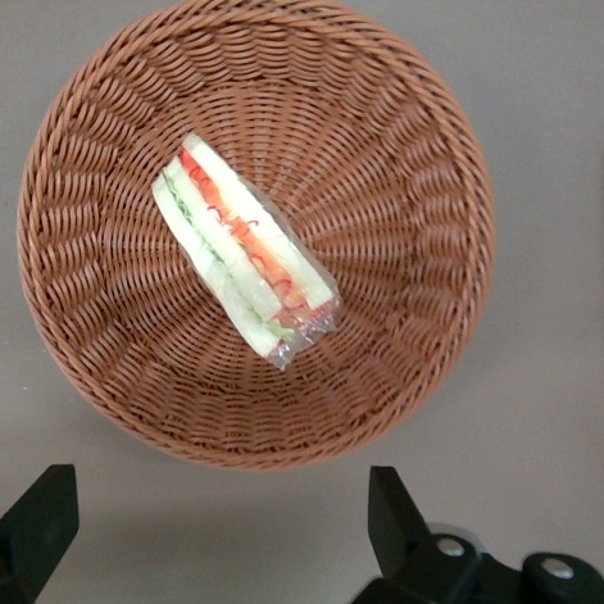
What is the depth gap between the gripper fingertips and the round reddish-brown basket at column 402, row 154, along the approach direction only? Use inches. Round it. 7in
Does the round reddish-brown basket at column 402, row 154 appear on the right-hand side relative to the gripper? Yes
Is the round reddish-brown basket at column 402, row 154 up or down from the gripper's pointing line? Up
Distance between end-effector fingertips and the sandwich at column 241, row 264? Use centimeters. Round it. 12cm
